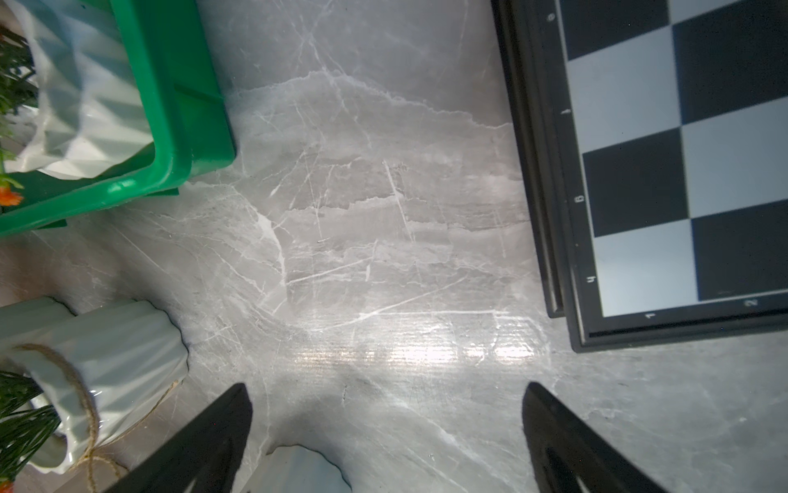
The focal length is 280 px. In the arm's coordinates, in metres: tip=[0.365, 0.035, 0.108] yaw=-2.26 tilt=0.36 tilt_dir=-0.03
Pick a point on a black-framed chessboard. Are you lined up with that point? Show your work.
Black-framed chessboard: at (647, 86)
Where the gripper would land: (419, 294)
Offset right in the picture: about 0.093 m
Offset up in the picture: about 0.105 m
Picture right, in the arm's axes = (cos(yaw), sin(yaw)) = (cos(-2.26), sin(-2.26)) = (-0.636, -0.772)
Picture up, in the arm's axes = (-sin(yaw), cos(yaw)) = (0.772, -0.636)
Move = offset right * picture right + offset up * picture up = 0.093 * (-0.636, -0.772) + 0.105 * (0.772, -0.636) = (0.022, -0.139) m
New position = tip + move = (0.365, 0.035) + (0.022, -0.139) = (0.387, -0.104) m
Length of the move = sqrt(0.022^2 + (-0.139)^2) = 0.141 m
Lined up (within 0.02 m)? 0.141 >= 0.02, so no
